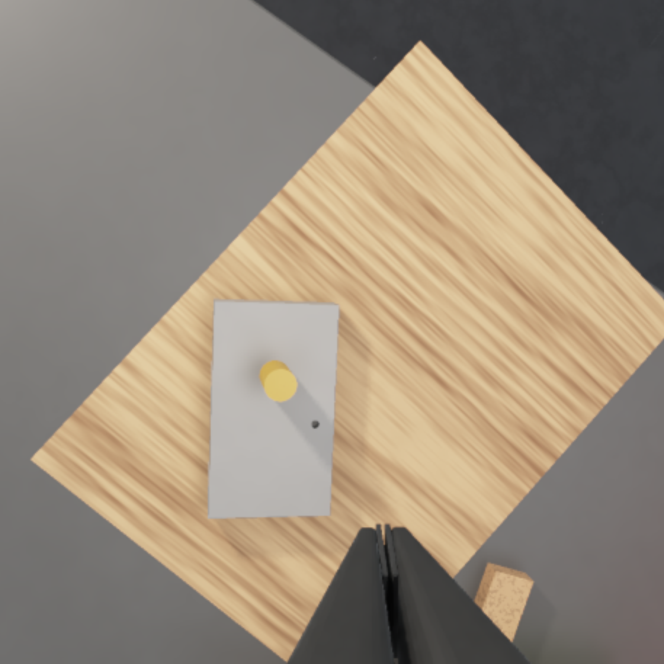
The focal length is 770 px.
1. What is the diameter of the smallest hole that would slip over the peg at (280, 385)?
Approximately 1.8 cm
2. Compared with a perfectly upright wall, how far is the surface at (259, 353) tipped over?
Approximately 90°
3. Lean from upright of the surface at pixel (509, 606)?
Approximately 90°
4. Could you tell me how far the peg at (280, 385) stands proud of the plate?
Approximately 3.2 cm
